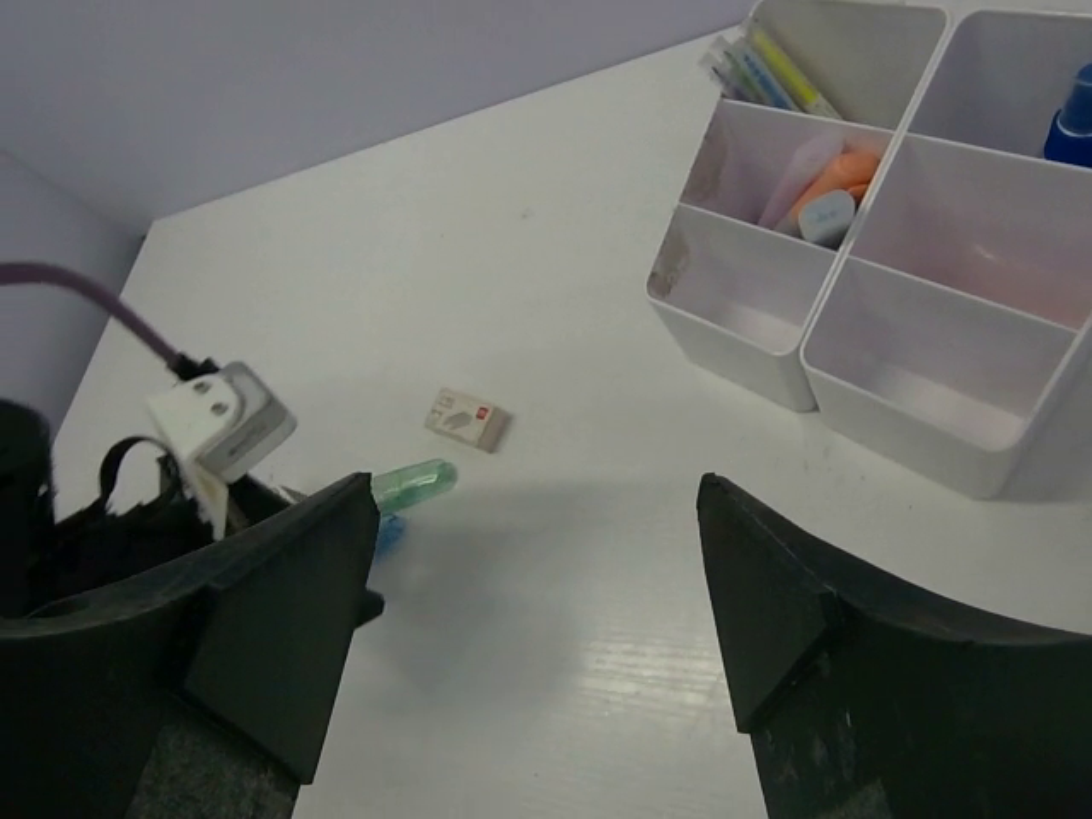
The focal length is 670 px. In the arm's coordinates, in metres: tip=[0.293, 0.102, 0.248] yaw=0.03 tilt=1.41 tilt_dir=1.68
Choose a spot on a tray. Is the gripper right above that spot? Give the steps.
Tray: at (801, 350)
Spot straight below the gripper: (767, 649)
Offset right in the image: about 0.049 m
Offset up in the image: about 0.115 m
Image right, in the arm's axes = (cos(yaw), sin(yaw)) = (cos(0.03), sin(0.03)) = (1.000, 0.030)
Image up, in the arm's axes = (-sin(yaw), cos(yaw)) = (-0.030, 1.000)
Move = offset right * image right + offset up * image up = 0.049 * (1.000, 0.030) + 0.115 * (-0.030, 1.000) = (0.046, 0.116) m
New position = tip + move = (0.293, 0.102) + (0.046, 0.116) = (0.339, 0.218) m
Length of the move = sqrt(0.046^2 + 0.116^2) = 0.125 m
Lined up (within 0.02 m)? 0.125 >= 0.02, so no
